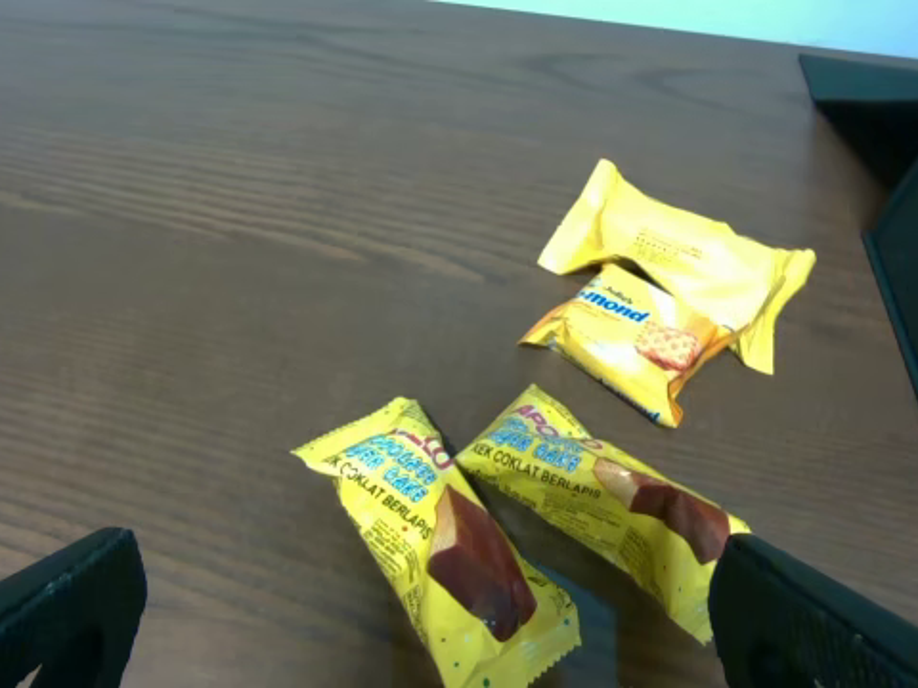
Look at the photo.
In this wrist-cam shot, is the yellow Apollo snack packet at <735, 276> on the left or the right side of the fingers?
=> right
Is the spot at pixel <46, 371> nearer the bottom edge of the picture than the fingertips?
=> no
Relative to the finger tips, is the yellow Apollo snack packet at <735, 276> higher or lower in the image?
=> higher
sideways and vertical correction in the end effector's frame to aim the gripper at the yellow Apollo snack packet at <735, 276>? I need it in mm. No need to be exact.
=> 141 millimetres right, 23 millimetres down
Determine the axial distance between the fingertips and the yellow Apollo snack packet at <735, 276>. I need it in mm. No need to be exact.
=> 194 millimetres
